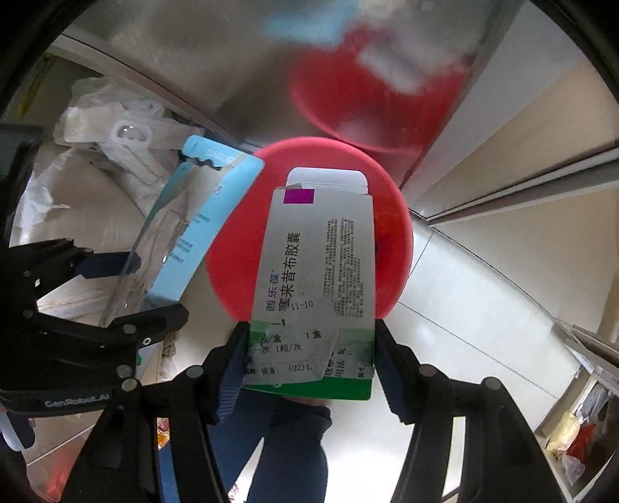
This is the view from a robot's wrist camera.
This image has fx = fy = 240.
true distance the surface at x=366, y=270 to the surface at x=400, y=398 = 2.2 inches
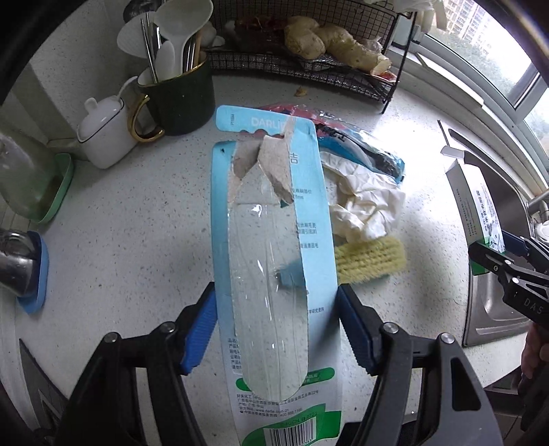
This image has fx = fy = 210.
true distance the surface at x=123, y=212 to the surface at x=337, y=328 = 9.8 inches
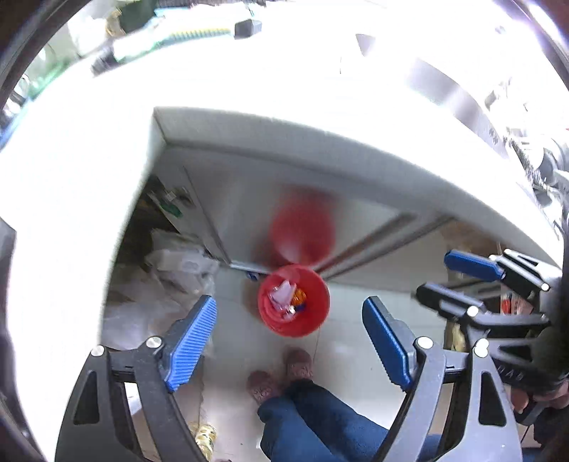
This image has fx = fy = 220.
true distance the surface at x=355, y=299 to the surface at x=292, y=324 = 12.2 inches
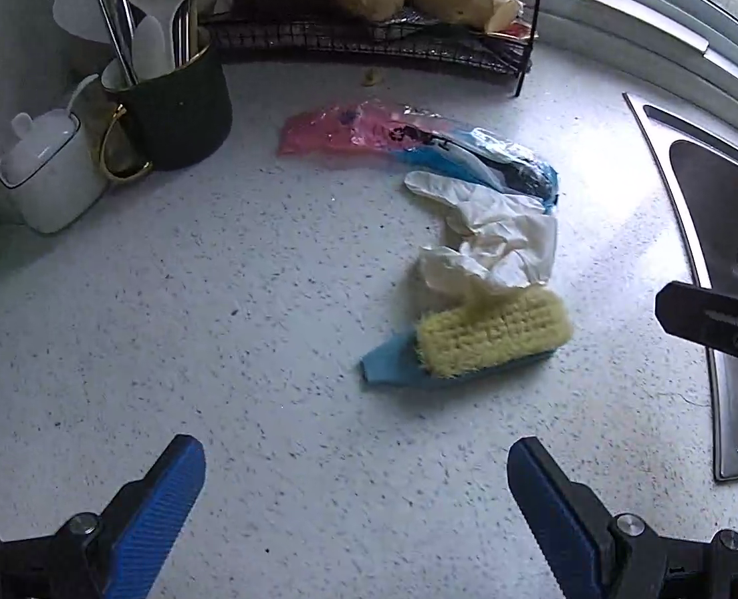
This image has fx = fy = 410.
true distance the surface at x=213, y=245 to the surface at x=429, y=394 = 6.7 inches
